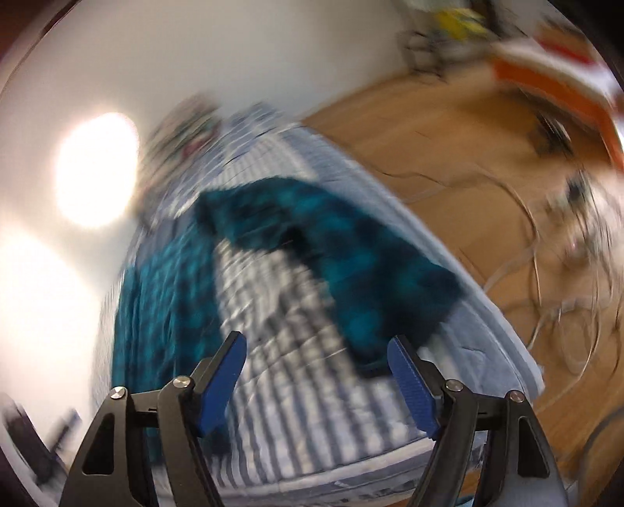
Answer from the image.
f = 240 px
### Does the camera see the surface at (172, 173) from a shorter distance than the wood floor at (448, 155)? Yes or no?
no

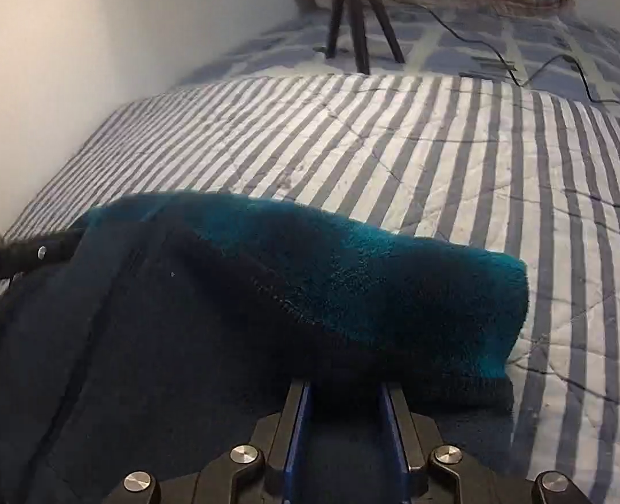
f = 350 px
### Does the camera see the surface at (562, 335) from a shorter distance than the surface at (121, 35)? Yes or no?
yes

